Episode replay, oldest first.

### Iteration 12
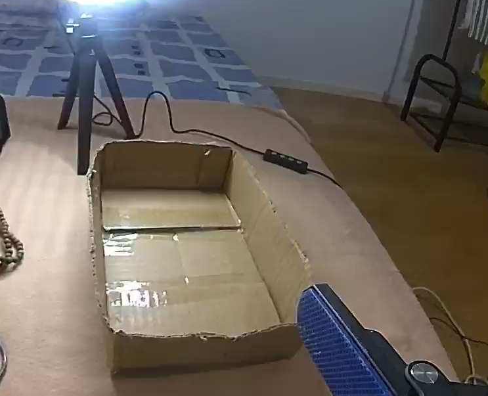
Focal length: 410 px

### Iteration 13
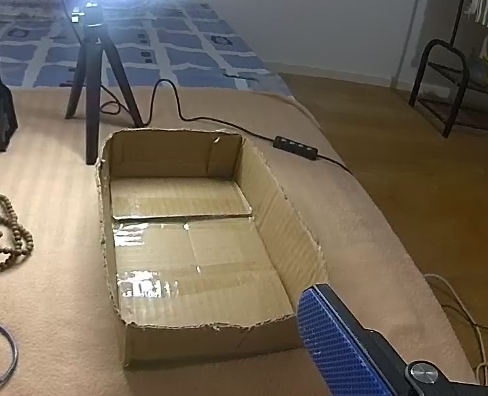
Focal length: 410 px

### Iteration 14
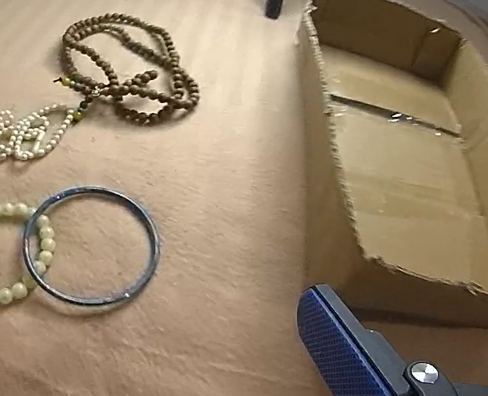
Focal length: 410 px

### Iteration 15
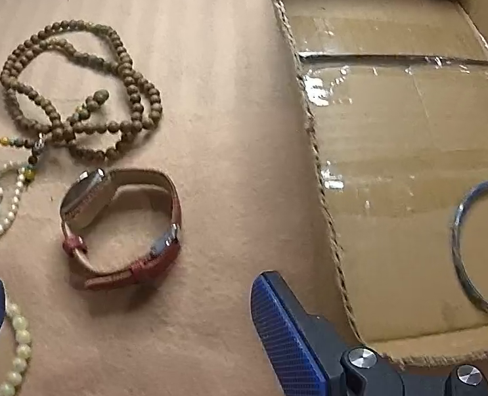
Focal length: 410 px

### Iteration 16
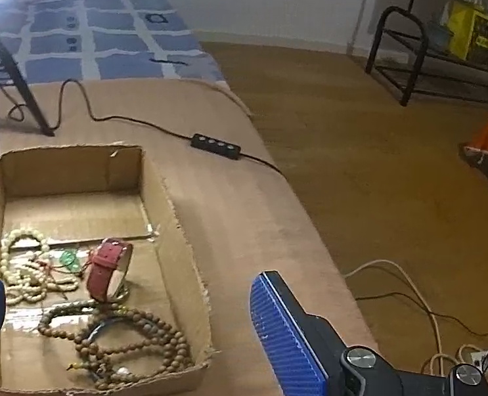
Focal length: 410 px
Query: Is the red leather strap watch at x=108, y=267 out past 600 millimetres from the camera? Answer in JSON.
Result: {"answer": false}
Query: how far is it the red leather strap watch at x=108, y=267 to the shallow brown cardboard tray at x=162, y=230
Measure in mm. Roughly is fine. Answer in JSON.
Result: {"answer_mm": 87}
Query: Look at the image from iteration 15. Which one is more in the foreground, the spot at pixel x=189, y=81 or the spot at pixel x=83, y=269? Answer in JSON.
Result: {"answer": "spot at pixel x=83, y=269"}
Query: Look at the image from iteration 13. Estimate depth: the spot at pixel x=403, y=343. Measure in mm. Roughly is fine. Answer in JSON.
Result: {"answer_mm": 360}
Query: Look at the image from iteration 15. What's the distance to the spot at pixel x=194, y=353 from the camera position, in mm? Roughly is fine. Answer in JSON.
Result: {"answer_mm": 170}
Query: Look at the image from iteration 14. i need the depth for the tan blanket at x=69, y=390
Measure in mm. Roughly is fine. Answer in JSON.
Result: {"answer_mm": 156}
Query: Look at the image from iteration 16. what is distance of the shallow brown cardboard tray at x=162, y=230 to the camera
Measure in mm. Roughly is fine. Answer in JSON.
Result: {"answer_mm": 384}
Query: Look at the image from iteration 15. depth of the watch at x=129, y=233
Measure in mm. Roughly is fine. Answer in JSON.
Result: {"answer_mm": 193}
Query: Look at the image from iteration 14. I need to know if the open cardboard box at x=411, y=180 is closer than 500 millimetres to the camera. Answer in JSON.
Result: {"answer": true}
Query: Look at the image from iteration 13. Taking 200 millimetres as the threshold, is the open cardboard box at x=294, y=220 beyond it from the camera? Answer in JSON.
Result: {"answer": true}
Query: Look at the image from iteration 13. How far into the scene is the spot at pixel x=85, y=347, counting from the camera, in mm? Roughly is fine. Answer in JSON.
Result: {"answer_mm": 285}
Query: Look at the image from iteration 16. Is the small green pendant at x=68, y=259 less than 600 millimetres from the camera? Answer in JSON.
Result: {"answer": true}
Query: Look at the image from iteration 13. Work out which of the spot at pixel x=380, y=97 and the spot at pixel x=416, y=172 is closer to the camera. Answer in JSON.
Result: {"answer": "spot at pixel x=416, y=172"}
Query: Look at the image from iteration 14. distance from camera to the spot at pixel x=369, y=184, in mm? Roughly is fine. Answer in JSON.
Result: {"answer_mm": 264}
